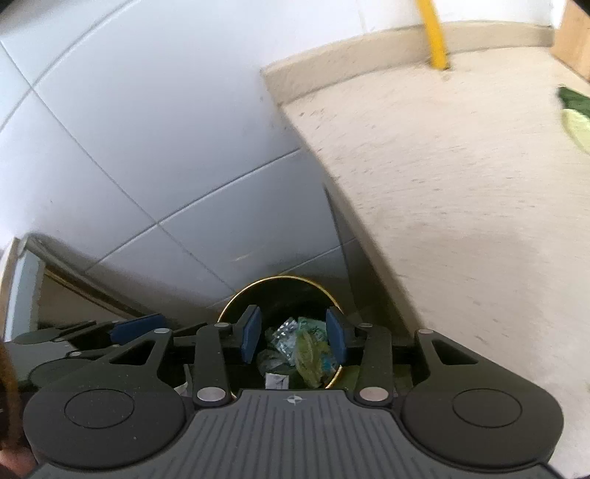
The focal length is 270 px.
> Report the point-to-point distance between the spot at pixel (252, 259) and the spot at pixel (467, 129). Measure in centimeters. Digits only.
38
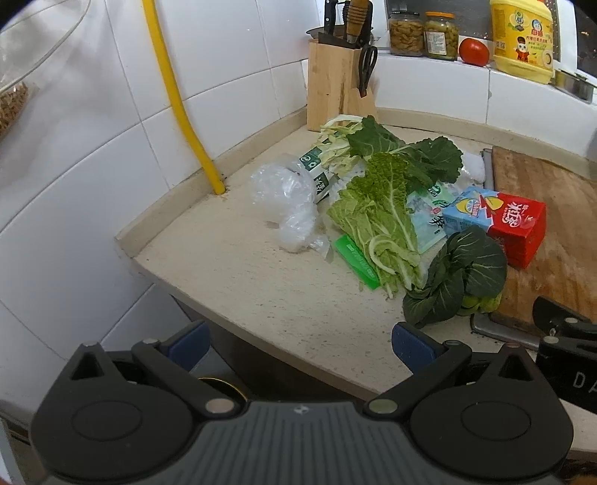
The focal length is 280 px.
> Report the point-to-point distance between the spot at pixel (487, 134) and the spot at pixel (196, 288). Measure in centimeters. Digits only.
62
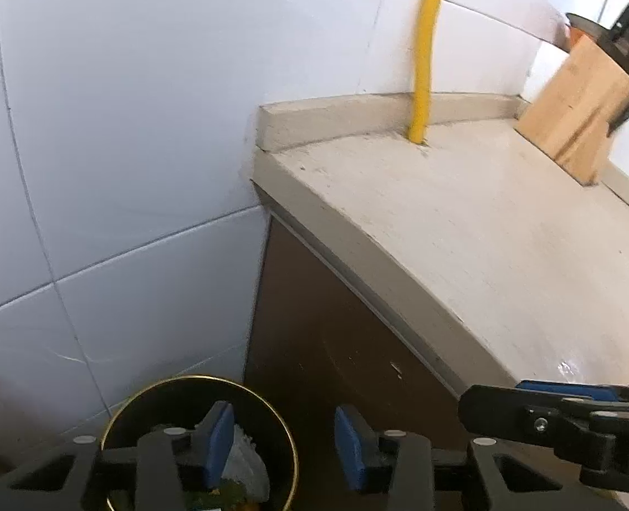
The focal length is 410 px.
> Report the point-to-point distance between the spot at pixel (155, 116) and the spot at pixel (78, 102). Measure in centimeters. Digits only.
6
